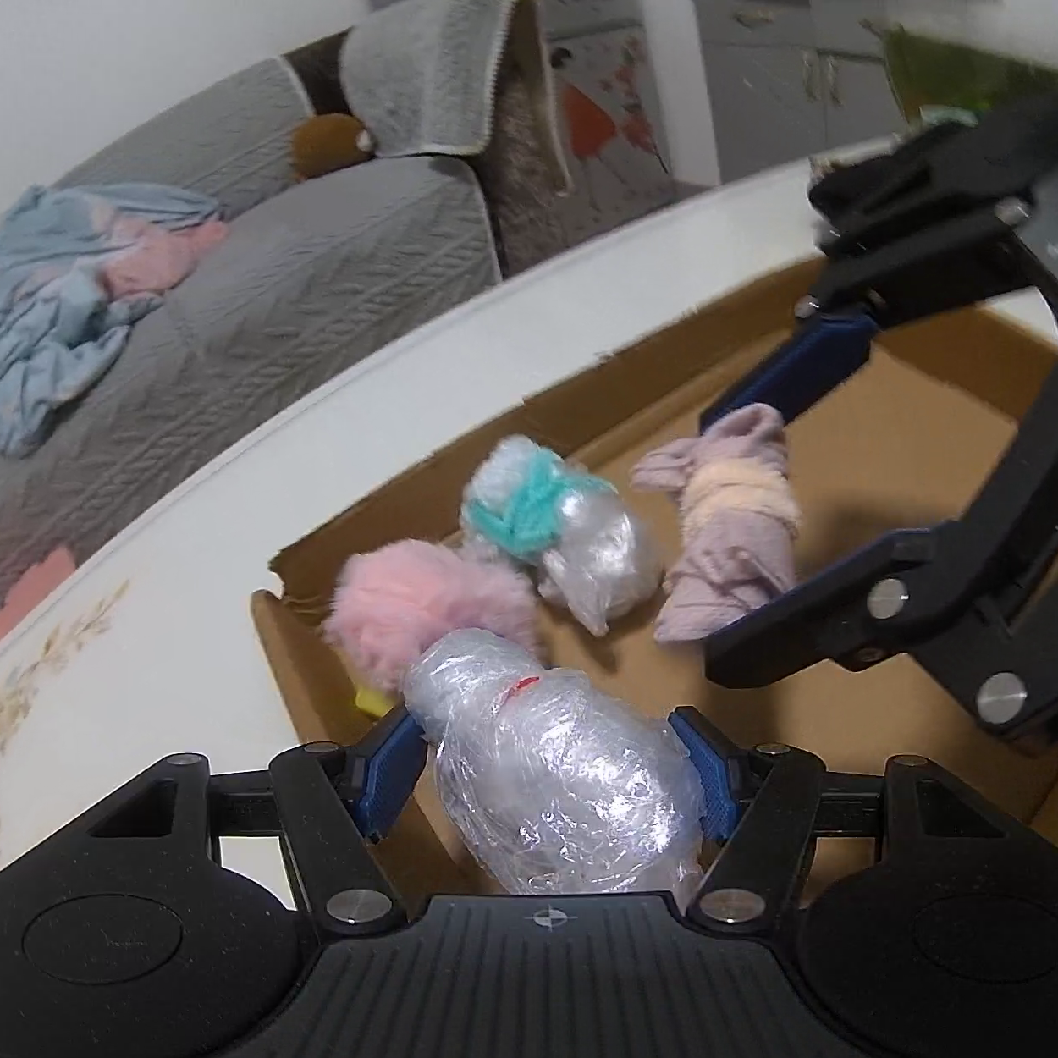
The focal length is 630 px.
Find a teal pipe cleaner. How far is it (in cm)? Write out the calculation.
Position in the image: (525, 529)
Edge pixels: (490, 540), (572, 470)
Span in pixels = √((572 - 490)² + (540 - 470)²) = 108 px
Physical span ≈ 3.6 cm
Distance from the camera = focal length × physical span / span in pixels = 630 × 3.6 / 108 = 21.0 cm
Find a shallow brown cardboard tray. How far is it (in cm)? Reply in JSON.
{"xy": [896, 449], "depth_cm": 24.1}
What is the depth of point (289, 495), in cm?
32.0
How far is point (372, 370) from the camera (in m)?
0.382
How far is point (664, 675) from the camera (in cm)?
20.4
